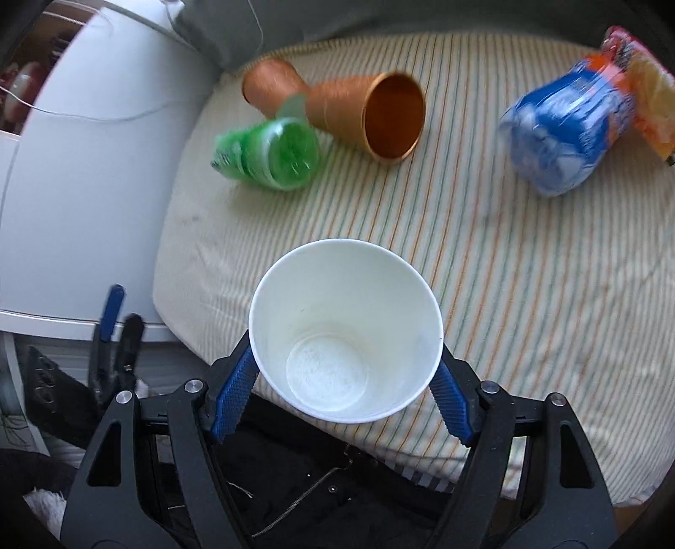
The range from the camera to pixel [213, 358] is 0.275 metres.
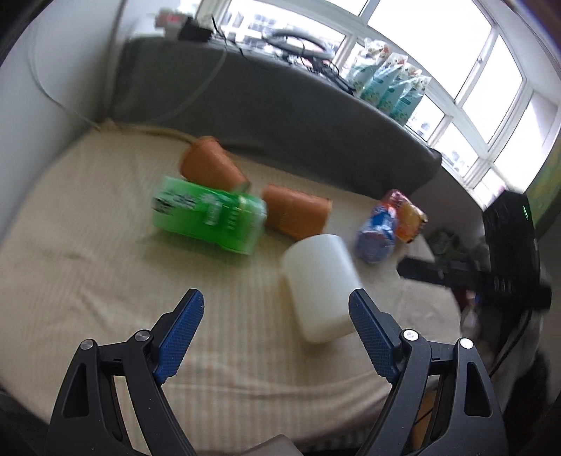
The range from the camera to pixel [323, 204] is 0.267 metres.
